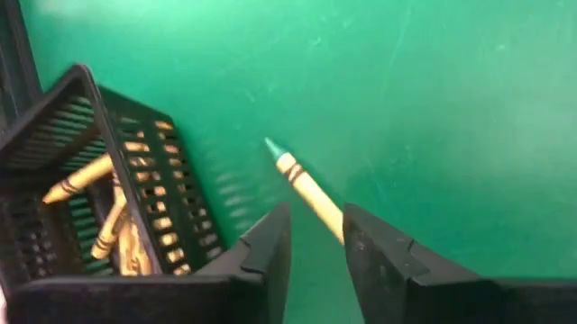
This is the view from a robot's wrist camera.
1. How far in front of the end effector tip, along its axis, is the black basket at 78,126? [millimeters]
Roughly 44 millimeters.
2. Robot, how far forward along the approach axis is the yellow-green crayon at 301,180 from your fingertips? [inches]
Something like 1.0 inches.
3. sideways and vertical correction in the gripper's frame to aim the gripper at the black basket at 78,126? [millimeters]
You'd move 115 millimeters to the left and 24 millimeters up.
